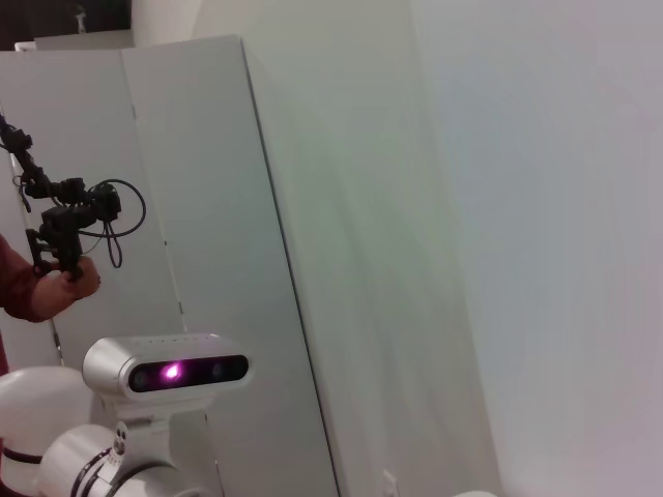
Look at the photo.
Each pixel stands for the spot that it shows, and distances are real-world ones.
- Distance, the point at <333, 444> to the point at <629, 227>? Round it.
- 162 centimetres or so.
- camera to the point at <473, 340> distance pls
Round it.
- Looks like 78 centimetres.
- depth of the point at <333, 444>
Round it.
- Somewhere near 199 centimetres.
